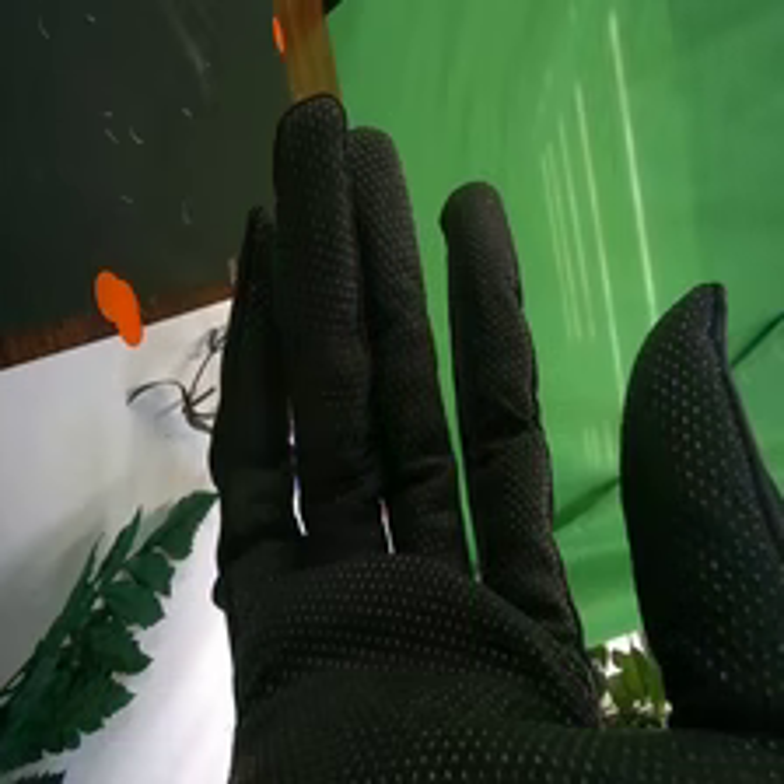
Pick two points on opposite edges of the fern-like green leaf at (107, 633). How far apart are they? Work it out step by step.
True size ~ 3.5 cm
Endpoints: (65, 606), (150, 662)
Size in the image = sqrt((150 - 65)**2 + (662 - 606)**2) = 102 px
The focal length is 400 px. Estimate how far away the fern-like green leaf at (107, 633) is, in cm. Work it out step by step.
Depth = focal length * true size / size in the image = 400 * 3.5 / 102 = 13.7 cm
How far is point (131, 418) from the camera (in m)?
0.174
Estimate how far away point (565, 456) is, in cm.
128.8
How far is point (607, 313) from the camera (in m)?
1.203
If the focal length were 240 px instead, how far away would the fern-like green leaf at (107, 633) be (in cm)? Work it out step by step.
Depth = focal length * true size / size in the image = 240 * 3.5 / 102 = 8.2 cm
